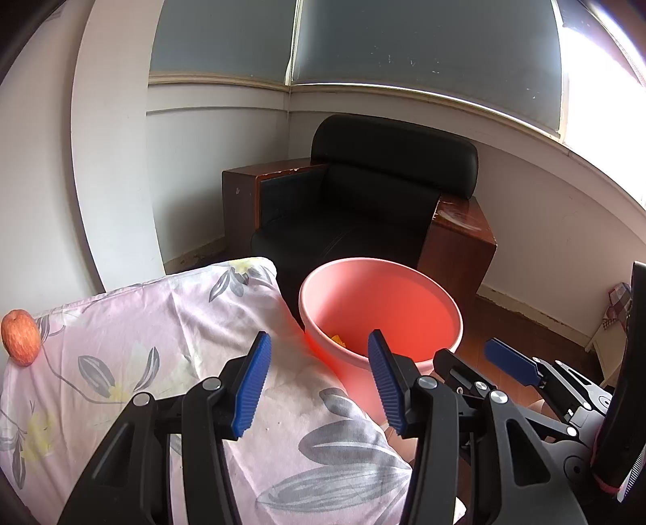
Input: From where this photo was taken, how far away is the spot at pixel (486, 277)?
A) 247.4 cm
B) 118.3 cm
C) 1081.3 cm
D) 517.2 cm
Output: B
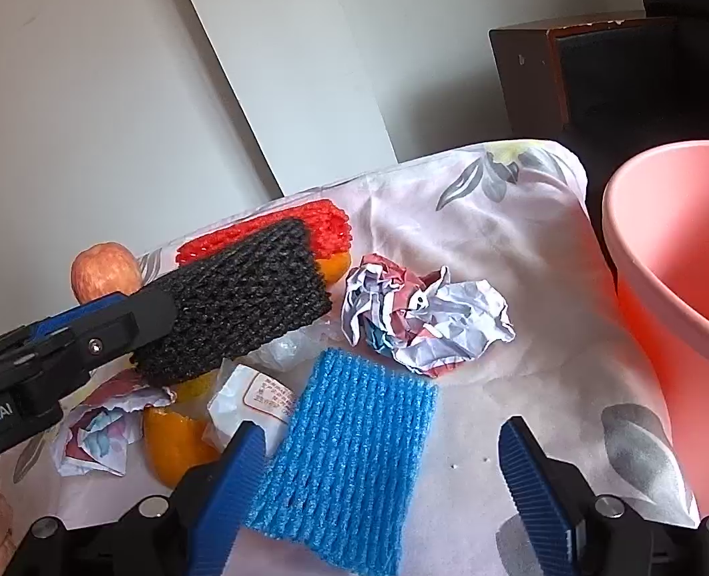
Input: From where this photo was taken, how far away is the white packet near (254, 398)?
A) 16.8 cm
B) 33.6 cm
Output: A
